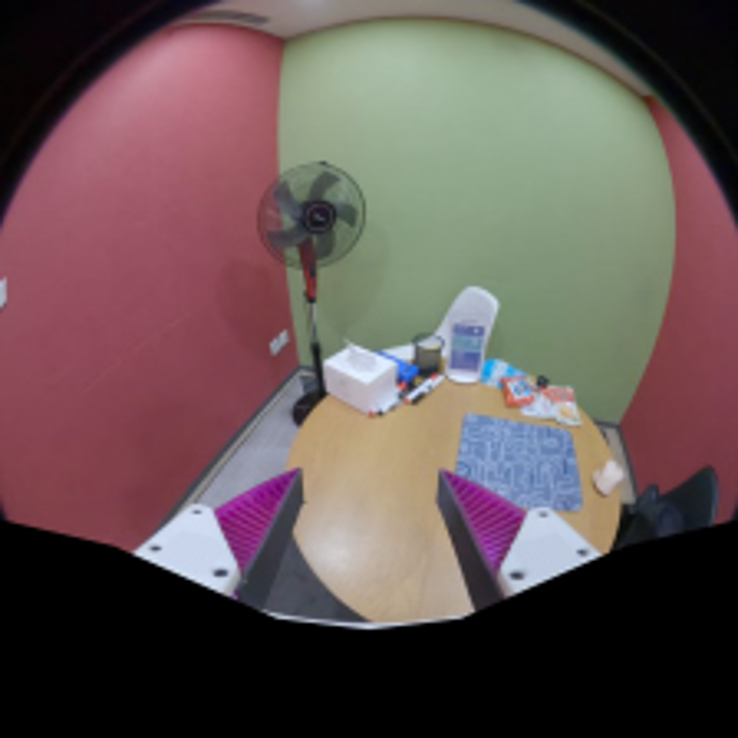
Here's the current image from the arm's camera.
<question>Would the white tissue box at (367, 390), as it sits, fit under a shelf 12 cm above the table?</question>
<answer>Yes.</answer>
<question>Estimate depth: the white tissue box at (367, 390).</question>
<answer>~65.8 cm.</answer>
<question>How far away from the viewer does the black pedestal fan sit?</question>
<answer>~95.2 cm.</answer>
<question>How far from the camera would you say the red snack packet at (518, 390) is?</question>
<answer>~71.1 cm.</answer>
